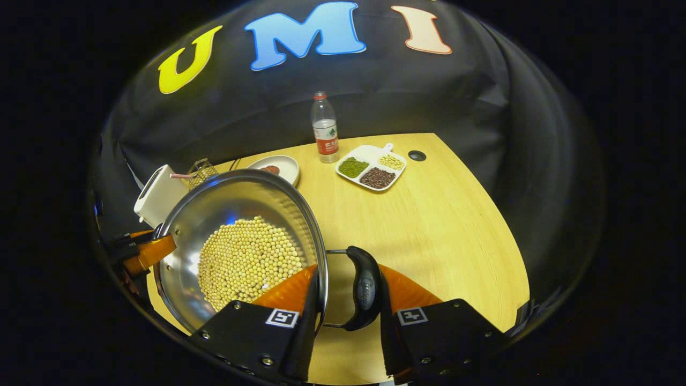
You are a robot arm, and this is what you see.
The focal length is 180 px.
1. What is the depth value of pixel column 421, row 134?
~55.2 cm.
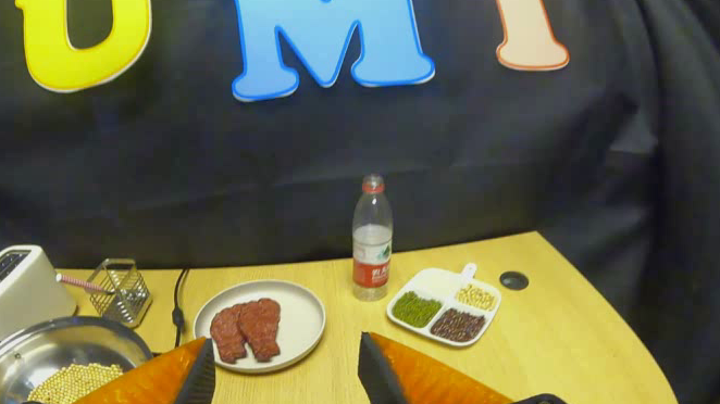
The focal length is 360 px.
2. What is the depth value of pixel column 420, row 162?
~60.6 cm.
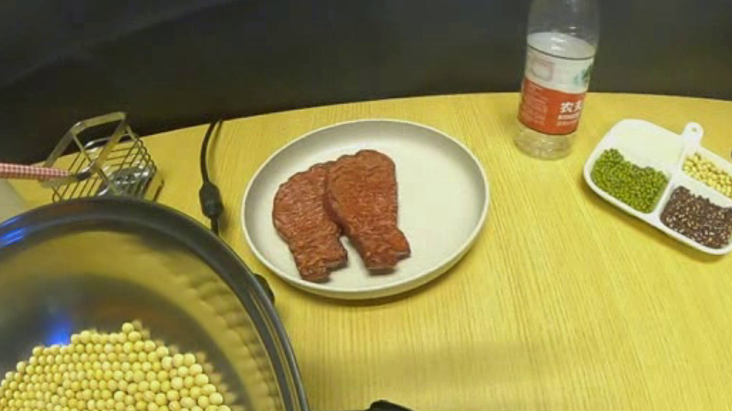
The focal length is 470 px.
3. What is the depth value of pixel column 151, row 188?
~44.0 cm.
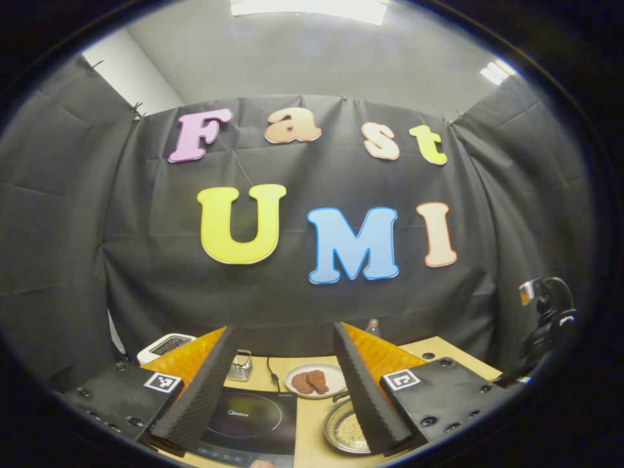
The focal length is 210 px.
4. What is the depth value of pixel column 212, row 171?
~69.1 cm.
